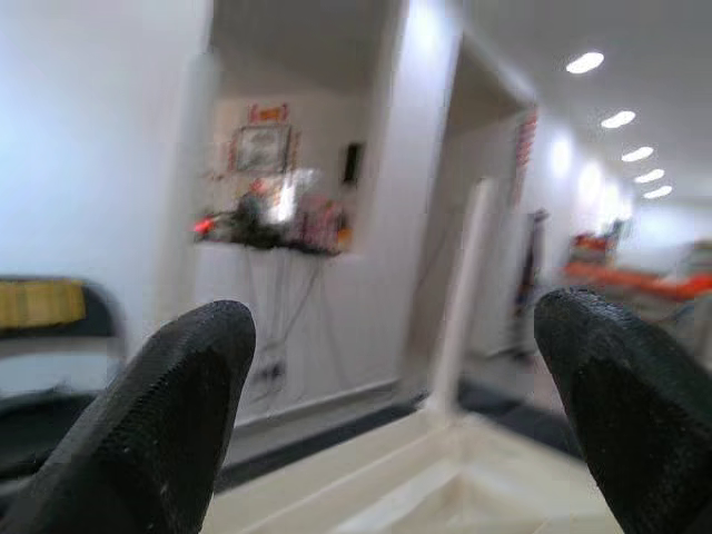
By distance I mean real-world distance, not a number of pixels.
<question>How far is point (149,344) located from point (144,397)?</question>
<answer>About 14 millimetres apart.</answer>
<question>Quick check: how far is point (118,404) from point (205,379)?</question>
<answer>About 14 millimetres.</answer>
<question>Please give distance of point (573,392) from point (165,501).</question>
<answer>Roughly 69 millimetres in a straight line.</answer>
